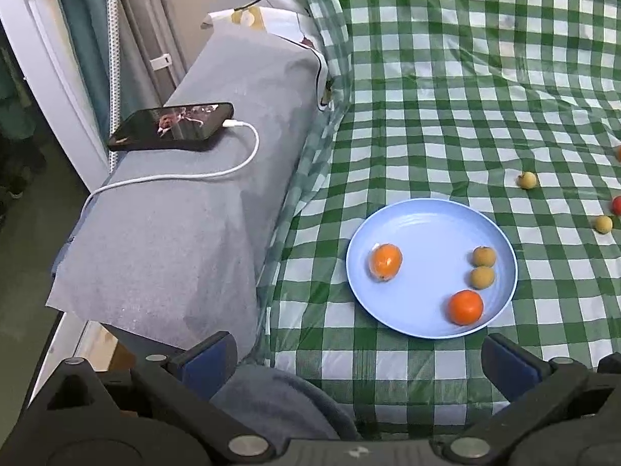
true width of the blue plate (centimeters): 19.4
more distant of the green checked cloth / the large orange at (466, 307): green checked cloth
